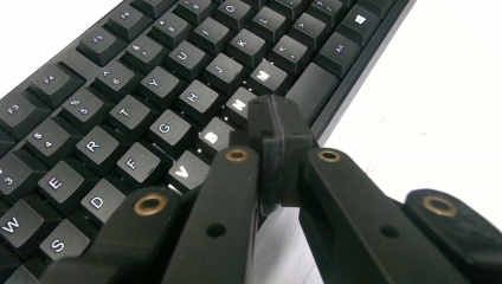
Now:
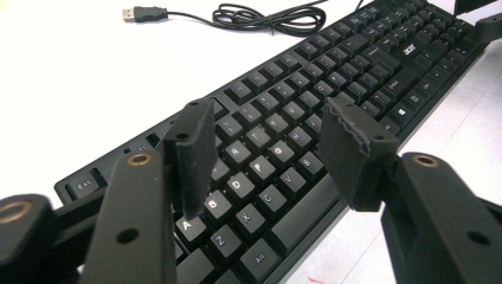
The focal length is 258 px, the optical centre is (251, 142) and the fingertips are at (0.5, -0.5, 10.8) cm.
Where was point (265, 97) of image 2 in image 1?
[141, 44]
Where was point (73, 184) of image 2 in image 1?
out of view
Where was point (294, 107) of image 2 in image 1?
[187, 49]
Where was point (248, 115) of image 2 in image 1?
[112, 80]
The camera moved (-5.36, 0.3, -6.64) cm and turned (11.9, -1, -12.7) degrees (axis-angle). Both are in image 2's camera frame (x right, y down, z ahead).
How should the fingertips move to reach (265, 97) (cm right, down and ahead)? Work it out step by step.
In image 1: (141, 44)
Lens distortion: small
Without the rotation = (141, 44) rotated by (-11.9, 1, 12.7) degrees = (170, 82)
Shift in x = 170 - 265 = -95 px
Pixels from centre = 170 - 251 = -81 px
Depth = (focal length × move right - pixels from centre × move ahead) / shift = (258 × (-5.36) - (-81) × (-6.64)) / (-95) = (-1382.88 - 537.84) / (-95) = -1920.72 / (-95) = 20.2 cm
Right of the camera = (x - centre x) × depth / focal length = (265 - 251) × 20.2 / 258 = 1.1 cm
Down from the camera = (y - centre y) × depth / focal length = (97 - 142) × 20.2 / 258 = -3.5 cm
Offset = (right, down, depth) - fingertips = (1.1, -3.5, 20.2) - (0.5, -0.5, 10.8) = (0.6, -3.0, 9.4) cm
Between the fingers? no
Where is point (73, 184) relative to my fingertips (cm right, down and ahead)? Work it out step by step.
In image 1: out of view, so can't triangulate
Depth ≈ 14.9 cm
Right of the camera = (x - centre x) × depth / focal length = (73 - 251) × 14.9 / 258 = -10.3 cm
Down from the camera = (y - centre y) × depth / focal length = (184 - 142) × 14.9 / 258 = 2.4 cm
Offset = (right, down, depth) - fingertips = (-10.3, 2.4, 14.9) - (0.5, -0.5, 10.8) = (-10.8, 2.9, 4.1) cm
Between the fingers? no
